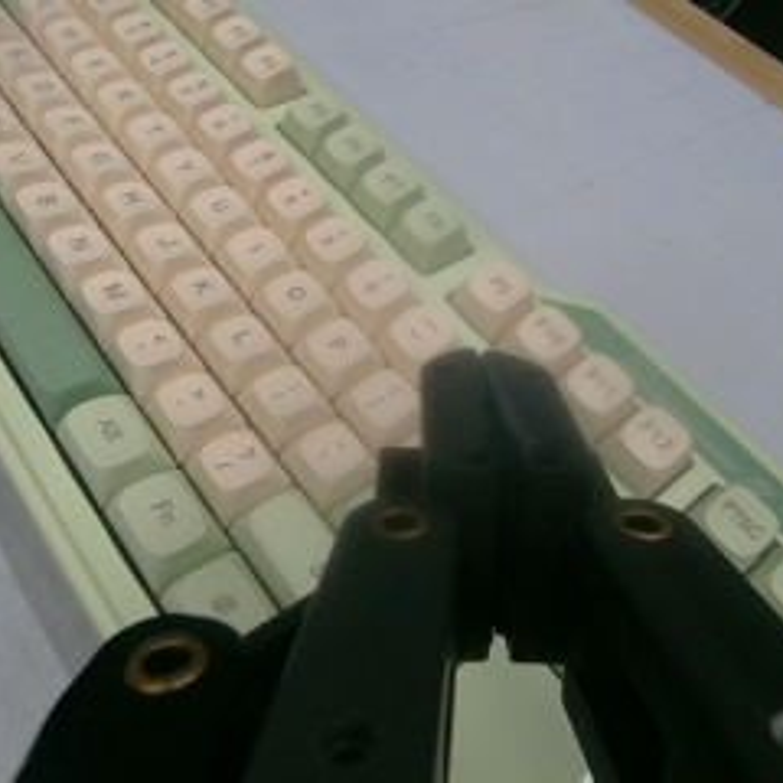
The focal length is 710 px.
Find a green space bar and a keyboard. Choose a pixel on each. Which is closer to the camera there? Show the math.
Green space bar: at (60, 367), depth ≈ 16.0 cm
Keyboard: at (197, 269), depth ≈ 18.6 cm
Comparison: 16.0 < 18.6
Answer: green space bar
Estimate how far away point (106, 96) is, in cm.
21.5
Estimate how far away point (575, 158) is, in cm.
30.3
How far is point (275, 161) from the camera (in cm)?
20.7
